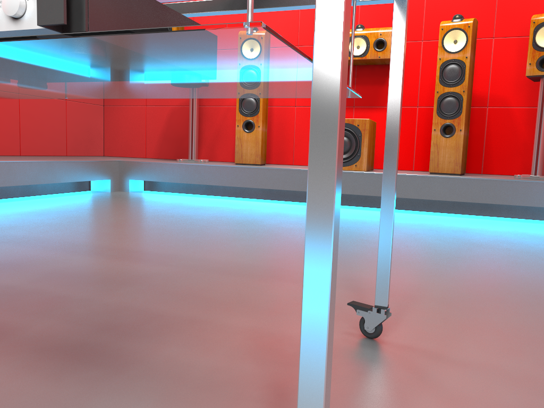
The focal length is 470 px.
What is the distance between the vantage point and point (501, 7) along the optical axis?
3418 millimetres

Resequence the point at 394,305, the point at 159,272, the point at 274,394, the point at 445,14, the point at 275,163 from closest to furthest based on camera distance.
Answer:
the point at 274,394, the point at 394,305, the point at 159,272, the point at 445,14, the point at 275,163

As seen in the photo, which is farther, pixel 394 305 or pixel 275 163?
pixel 275 163

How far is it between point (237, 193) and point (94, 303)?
256 cm

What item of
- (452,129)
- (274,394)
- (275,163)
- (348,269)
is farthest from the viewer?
(275,163)

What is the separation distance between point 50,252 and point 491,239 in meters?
1.85

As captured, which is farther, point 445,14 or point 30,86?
point 445,14

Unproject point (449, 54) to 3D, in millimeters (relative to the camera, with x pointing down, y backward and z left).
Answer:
(-981, -3091, -1162)

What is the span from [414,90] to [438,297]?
2772 millimetres

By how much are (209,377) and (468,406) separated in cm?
40

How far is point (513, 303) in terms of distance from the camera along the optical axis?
47.8 inches

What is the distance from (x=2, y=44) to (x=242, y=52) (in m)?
0.27

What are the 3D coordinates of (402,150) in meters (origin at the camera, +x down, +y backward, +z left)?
(-0.43, -3.75, -1.04)

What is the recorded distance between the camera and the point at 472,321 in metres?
1.07

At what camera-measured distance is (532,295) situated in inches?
51.1

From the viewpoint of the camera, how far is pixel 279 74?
2.18 ft

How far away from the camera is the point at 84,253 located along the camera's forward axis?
5.21 ft

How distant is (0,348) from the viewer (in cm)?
84

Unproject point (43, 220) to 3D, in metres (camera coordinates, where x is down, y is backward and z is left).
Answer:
(0.08, -2.23, 1.08)

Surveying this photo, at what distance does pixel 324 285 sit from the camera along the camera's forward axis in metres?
0.40

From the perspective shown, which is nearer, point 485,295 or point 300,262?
point 485,295

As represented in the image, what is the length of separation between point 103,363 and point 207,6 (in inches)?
28.5

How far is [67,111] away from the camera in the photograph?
14.0ft
